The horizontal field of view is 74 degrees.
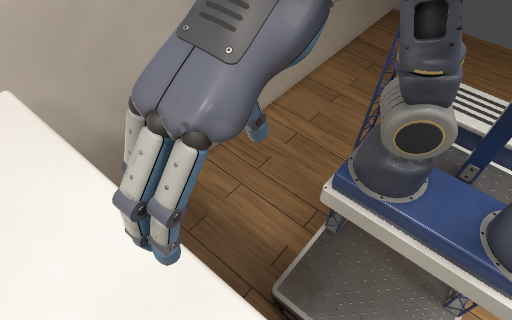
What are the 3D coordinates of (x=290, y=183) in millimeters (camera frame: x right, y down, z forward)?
(187, 128, 1838)

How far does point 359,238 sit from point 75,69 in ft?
4.078

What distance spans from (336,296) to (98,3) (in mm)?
1287

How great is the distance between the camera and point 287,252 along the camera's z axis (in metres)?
1.573

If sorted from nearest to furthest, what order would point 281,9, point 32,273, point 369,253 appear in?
point 281,9, point 32,273, point 369,253

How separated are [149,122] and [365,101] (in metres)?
2.355

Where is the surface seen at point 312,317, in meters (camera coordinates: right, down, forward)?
(0.204, 0.567, 1.219)

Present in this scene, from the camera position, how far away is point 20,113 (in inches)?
29.90

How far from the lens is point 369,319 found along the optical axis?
1.221m

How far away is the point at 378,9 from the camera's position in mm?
2965

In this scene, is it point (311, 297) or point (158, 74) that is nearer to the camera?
point (158, 74)

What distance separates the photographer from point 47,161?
0.672 m

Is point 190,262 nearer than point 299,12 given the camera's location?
No

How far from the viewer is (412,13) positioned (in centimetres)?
43.6

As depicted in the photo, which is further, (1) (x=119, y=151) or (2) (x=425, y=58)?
(1) (x=119, y=151)

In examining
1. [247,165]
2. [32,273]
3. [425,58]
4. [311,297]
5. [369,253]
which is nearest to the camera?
[425,58]

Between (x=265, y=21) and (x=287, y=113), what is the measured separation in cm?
210.5

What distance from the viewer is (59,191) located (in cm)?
62.6

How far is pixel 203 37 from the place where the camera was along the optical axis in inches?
5.39

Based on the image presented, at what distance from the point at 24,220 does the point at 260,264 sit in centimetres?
109.9

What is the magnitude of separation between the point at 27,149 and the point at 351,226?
1216 mm

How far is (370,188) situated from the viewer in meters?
0.664

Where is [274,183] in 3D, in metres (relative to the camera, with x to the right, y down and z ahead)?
(0.100, 0.127, 1.834)
